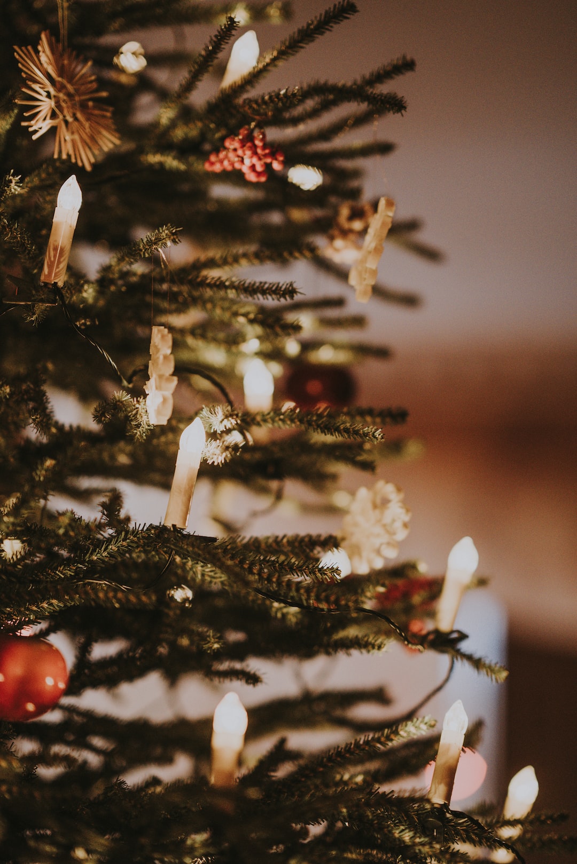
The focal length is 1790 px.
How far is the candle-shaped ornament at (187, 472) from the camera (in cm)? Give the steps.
Opposite edges: (197, 417), (175, 524)
Actual size: about 10.9 cm
Size in the image = sqrt((197 - 175)^2 + (524 - 417)^2) = 109 px
Depth = focal length * actual size / size in the image = 1790 * 10.9 / 109 = 179.0 cm
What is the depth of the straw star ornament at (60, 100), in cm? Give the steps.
Opposite edges: (23, 47), (90, 171)
Actual size: about 14.8 cm
Size in the image = sqrt((90 - 23)^2 + (171 - 47)^2) = 141 px
Depth = focal length * actual size / size in the image = 1790 * 14.8 / 141 = 187.9 cm
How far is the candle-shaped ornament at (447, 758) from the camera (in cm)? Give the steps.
Opposite edges: (460, 700), (438, 803)
Actual size: about 10.9 cm
Size in the image = sqrt((460 - 438)^2 + (803 - 700)^2) = 105 px
Depth = focal length * actual size / size in the image = 1790 * 10.9 / 105 = 185.8 cm
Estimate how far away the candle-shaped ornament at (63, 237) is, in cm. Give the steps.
Opposite edges: (74, 175), (50, 283)
Actual size: about 11.1 cm
Size in the image = sqrt((74 - 50)^2 + (283 - 175)^2) = 111 px
Depth = focal length * actual size / size in the image = 1790 * 11.1 / 111 = 179.0 cm
